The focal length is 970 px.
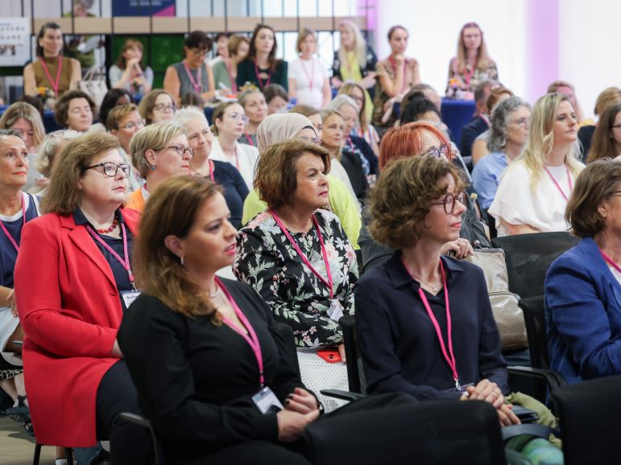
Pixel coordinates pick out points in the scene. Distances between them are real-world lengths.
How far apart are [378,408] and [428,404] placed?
118 millimetres

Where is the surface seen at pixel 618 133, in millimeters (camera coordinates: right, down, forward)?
(1769, -567, 5609)

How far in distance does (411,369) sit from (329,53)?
33.9ft

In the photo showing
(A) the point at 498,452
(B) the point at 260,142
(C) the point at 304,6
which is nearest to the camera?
(A) the point at 498,452

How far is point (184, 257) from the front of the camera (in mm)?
2475

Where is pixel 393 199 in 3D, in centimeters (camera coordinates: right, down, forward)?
(24, -10, 281)

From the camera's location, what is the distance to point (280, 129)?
15.0 ft

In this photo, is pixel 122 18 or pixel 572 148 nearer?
pixel 572 148

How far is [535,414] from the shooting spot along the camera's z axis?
107 inches

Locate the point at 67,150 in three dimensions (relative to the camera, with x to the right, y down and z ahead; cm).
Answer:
(-84, -29, 335)

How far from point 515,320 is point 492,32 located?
28.5ft

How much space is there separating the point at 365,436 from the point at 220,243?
0.66 metres

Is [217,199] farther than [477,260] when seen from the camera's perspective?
No

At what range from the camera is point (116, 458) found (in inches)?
104

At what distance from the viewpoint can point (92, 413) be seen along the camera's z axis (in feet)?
9.94

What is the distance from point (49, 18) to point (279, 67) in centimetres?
355

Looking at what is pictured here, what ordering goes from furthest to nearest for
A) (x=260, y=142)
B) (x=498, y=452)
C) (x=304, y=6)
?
(x=304, y=6)
(x=260, y=142)
(x=498, y=452)

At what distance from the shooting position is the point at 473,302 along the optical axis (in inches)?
110

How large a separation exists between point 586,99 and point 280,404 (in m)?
8.36

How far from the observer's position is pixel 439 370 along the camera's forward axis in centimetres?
272

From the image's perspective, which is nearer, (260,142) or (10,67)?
(260,142)

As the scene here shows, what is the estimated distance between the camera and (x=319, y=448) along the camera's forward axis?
2010mm

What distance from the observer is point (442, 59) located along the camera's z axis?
12374mm
